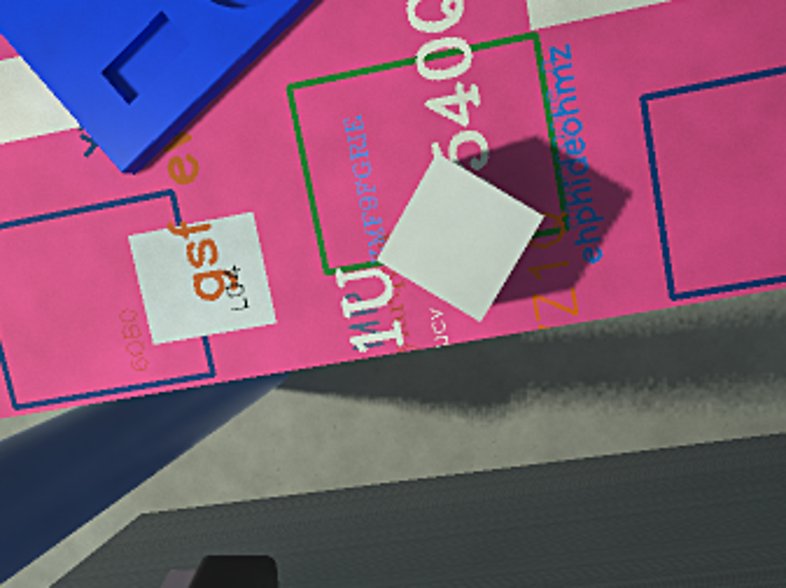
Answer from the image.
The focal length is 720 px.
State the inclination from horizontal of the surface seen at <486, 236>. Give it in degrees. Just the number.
0
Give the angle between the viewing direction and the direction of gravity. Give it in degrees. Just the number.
11
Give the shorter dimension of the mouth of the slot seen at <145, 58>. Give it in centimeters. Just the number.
2
